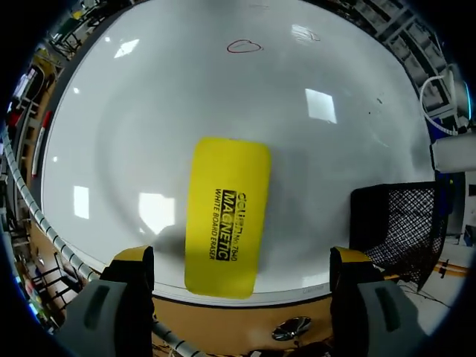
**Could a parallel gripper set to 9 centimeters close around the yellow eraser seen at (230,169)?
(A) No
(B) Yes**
(B)

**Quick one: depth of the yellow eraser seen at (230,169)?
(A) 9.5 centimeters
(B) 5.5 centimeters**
(A)

